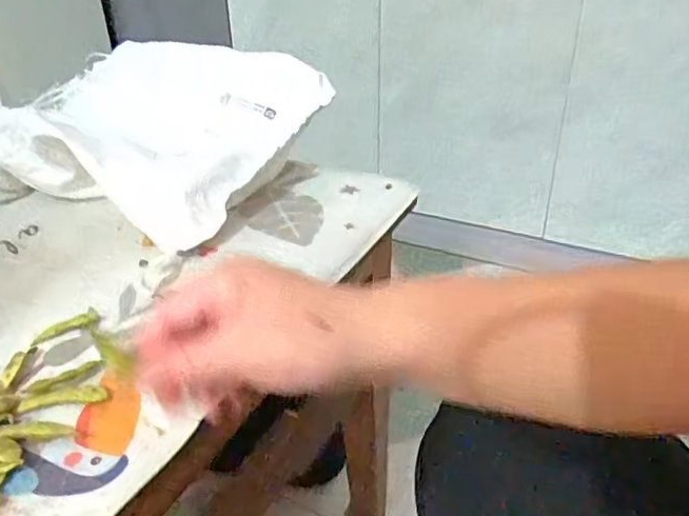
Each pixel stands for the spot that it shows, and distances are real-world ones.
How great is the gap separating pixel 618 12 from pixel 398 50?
0.365 m

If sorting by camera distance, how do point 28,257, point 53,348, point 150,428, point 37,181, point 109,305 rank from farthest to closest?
point 37,181 > point 28,257 > point 109,305 > point 53,348 > point 150,428

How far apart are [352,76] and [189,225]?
0.782 m

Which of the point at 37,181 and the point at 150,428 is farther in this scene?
the point at 37,181

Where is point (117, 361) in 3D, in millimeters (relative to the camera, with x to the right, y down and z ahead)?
(-139, 63, 373)

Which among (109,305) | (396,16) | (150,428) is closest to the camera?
(150,428)

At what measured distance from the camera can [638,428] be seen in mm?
328

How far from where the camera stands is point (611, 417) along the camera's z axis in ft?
1.065

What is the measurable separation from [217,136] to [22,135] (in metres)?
0.185

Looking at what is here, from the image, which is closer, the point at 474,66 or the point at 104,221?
the point at 104,221

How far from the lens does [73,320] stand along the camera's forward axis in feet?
1.337

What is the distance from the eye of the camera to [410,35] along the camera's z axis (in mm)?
1054

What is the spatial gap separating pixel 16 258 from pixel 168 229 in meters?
0.132

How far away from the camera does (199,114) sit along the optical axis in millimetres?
655

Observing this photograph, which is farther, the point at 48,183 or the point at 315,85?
the point at 315,85

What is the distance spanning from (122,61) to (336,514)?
0.646 m

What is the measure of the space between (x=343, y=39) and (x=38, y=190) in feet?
2.329

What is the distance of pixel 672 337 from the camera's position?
0.313 metres

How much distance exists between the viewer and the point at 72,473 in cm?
30.5

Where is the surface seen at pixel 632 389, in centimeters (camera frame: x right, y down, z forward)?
(14.5, 6.6, 31.8)

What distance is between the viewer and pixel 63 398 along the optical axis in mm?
344

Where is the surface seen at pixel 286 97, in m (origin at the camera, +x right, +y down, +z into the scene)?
(-0.060, -0.165, 0.634)

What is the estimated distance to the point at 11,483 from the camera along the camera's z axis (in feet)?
0.987
